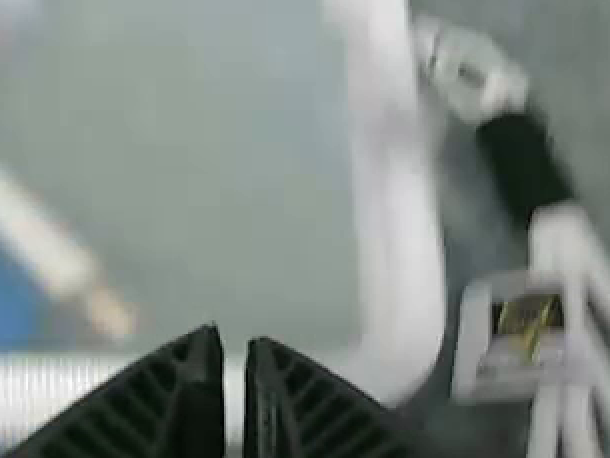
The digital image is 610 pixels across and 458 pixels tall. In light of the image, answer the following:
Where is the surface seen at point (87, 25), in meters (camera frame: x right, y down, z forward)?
(-0.058, -0.054, 0.235)

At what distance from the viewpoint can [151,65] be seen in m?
0.23

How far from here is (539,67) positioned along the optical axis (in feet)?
0.81

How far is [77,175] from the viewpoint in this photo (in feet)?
0.70

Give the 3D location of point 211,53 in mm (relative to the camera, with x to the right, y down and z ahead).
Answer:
(-25, -46, 235)

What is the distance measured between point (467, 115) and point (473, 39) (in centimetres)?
2.8

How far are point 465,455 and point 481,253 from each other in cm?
4.8

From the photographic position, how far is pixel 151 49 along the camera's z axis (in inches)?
9.19

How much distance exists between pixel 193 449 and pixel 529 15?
0.606 ft

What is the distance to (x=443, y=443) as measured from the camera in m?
0.19

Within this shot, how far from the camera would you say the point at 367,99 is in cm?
23.3

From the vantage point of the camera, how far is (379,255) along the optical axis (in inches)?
8.32

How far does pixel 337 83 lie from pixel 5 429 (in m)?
0.12

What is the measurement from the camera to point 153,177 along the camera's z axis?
215 mm

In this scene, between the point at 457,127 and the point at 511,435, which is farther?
the point at 457,127

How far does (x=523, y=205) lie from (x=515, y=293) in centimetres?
2.3

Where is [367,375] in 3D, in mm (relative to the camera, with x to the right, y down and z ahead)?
(13, 31, 196)

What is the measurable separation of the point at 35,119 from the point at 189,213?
4.6cm

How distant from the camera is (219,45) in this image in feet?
0.78

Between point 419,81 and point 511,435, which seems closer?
point 511,435
